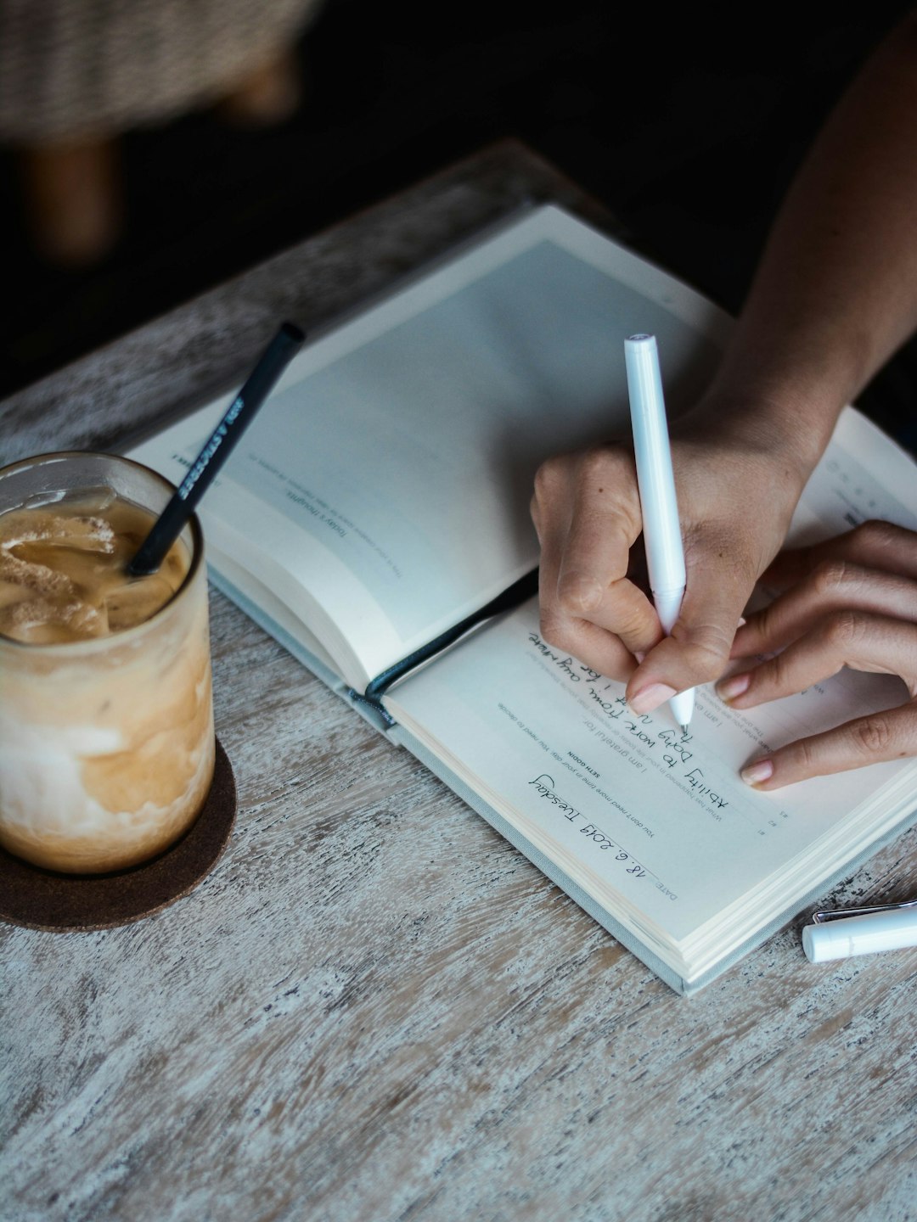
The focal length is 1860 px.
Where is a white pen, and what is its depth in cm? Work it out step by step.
Position in the image: (657, 493)
Edge pixels: (638, 335), (686, 731)
Size in the image = √((686 - 638)² + (731 - 335)²) = 399 px
Physical size ≈ 13.2 cm
Distance from the camera = focal length × physical size / size in the image = 1860 × 13.2 / 399 = 61.5 cm
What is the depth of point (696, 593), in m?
0.637
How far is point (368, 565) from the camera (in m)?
0.657
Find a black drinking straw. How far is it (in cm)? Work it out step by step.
Position in the image: (216, 450)
Edge pixels: (135, 574), (296, 327)
Size in the image = √((296 - 135)² + (574 - 327)²) = 295 px
Physical size ≈ 8.4 cm
Distance from the camera = focal length × physical size / size in the image = 1860 × 8.4 / 295 = 53.0 cm
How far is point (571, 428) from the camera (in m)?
0.717
